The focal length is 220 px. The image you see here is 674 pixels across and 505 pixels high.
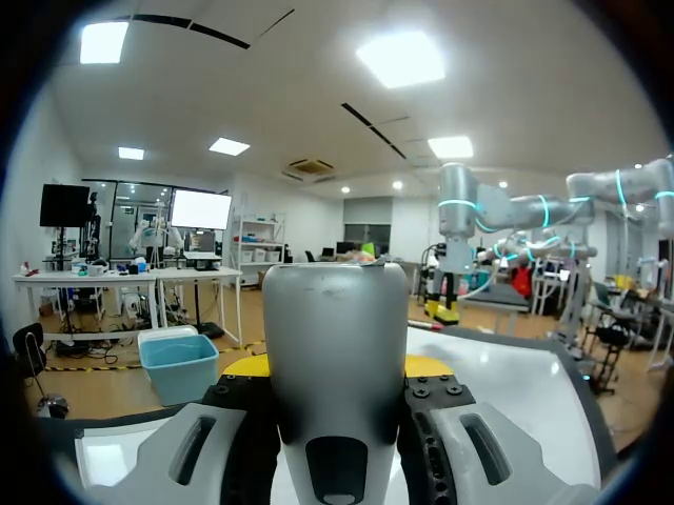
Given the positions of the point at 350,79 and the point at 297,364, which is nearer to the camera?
the point at 297,364

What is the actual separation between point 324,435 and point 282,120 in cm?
310.0

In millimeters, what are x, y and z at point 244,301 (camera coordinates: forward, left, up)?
(3448, 1630, -689)

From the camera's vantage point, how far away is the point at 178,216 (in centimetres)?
165.0

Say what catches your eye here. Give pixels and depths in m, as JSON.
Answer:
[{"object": "probe", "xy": [335, 368], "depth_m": 0.064}]

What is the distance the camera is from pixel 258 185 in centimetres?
467.5

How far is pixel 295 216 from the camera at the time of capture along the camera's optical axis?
5465 millimetres

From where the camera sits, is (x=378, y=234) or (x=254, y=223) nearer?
(x=254, y=223)

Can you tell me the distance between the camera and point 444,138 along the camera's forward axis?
8.136 ft

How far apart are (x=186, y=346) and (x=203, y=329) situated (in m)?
0.844

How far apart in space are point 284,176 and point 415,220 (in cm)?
325.7

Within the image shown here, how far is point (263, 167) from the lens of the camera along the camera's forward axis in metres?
4.161

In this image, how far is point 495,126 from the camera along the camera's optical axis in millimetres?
1855

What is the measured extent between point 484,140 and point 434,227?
2812 mm

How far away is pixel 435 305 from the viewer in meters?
0.539

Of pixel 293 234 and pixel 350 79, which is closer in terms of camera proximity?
pixel 350 79

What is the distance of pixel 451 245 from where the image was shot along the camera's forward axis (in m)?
0.485

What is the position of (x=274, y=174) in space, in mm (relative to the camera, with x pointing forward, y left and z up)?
(4595, 1526, 1945)
